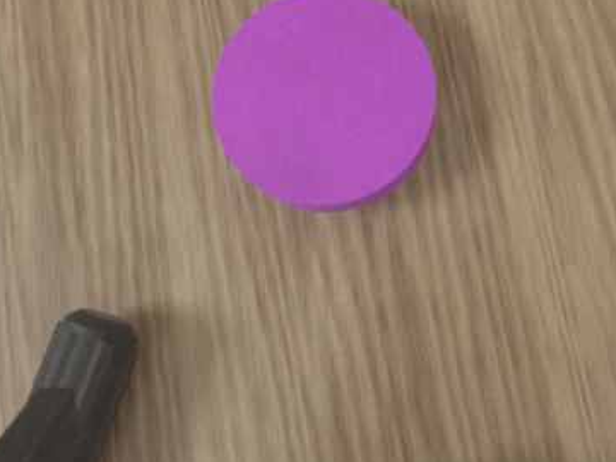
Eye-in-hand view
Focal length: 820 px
how far ahead along the gripper direction is the screwdriver
Measure in millimetres. Approx. 57 mm
From fingertips to the cap, what's the distance, in millimetres? Approx. 98 mm
Would the tool's pointing direction hit within 50 mm of the screwdriver? No
